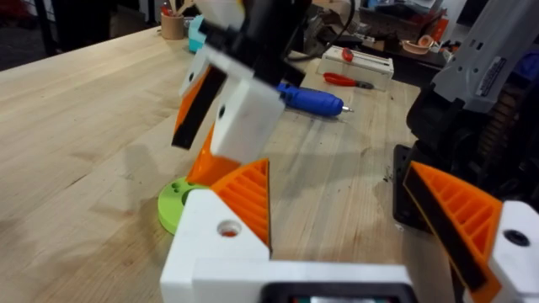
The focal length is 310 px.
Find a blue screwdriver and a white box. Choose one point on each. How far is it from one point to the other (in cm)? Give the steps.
Blue screwdriver: at (312, 100), depth ≈ 58.9 cm
White box: at (358, 66), depth ≈ 81.9 cm
Offset in the image plane ≈ 20.6 cm
Depth offset = 81.9 - 58.9 = 23.0 cm
Total distance = √(offset in the image plane² + depth offset²) = √(20.6² + 23.0²) = 30.9 cm
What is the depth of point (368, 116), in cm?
64.0
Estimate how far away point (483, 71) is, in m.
0.328
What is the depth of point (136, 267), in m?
0.295
